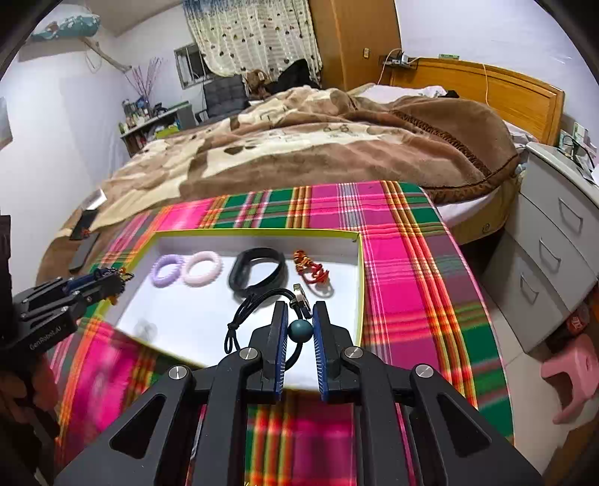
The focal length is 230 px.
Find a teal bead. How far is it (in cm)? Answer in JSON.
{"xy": [300, 331], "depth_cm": 10.7}
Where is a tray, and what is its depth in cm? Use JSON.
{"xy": [179, 319], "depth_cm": 21.2}
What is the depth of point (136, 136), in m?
1.807
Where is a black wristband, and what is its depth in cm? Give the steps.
Pixel: (240, 272)
Opposite edges: (229, 276), (286, 266)
Size in pixels = √((286 - 229)² + (276 - 266)²) = 58 px
True size ≈ 5.8 cm
Distance = focal length · true size / size in pixels = 230 · 5.8 / 58 = 23.0 cm
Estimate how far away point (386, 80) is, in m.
1.405
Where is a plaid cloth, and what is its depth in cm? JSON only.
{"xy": [425, 313], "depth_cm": 18.0}
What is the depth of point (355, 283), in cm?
21.6
